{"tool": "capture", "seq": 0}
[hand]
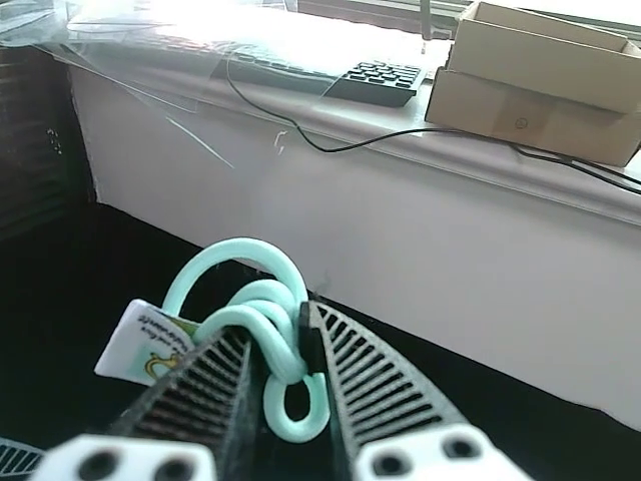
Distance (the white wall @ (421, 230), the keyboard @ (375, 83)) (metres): 0.159
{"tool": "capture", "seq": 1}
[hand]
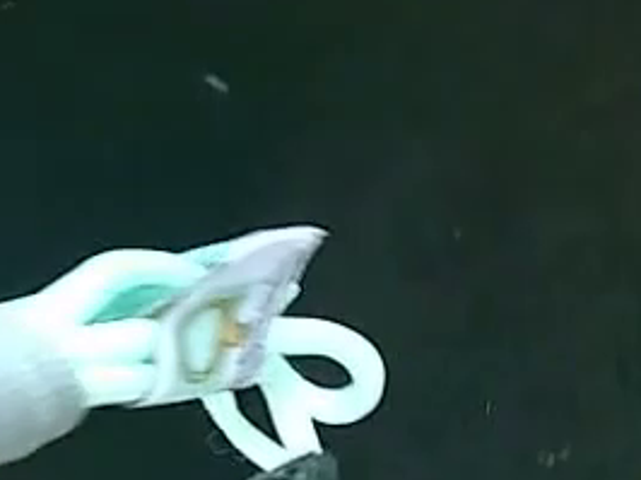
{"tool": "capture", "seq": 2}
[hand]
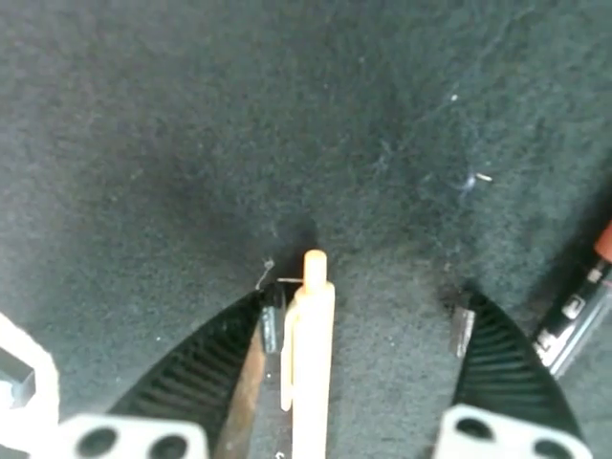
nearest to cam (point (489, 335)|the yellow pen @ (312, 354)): point (489, 335)
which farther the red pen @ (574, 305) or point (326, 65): red pen @ (574, 305)
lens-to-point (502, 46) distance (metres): 0.094
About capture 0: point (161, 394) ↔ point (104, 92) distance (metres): 0.642
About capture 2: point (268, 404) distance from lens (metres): 0.153
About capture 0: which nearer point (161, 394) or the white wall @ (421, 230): point (161, 394)
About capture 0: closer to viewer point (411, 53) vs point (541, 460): point (541, 460)
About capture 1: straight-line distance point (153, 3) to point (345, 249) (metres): 0.087
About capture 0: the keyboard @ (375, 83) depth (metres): 0.457
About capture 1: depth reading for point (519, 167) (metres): 0.284
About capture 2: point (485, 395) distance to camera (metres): 0.086
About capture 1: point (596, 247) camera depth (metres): 0.279
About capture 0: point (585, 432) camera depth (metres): 0.481
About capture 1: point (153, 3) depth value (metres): 0.309
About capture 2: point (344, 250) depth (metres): 0.119
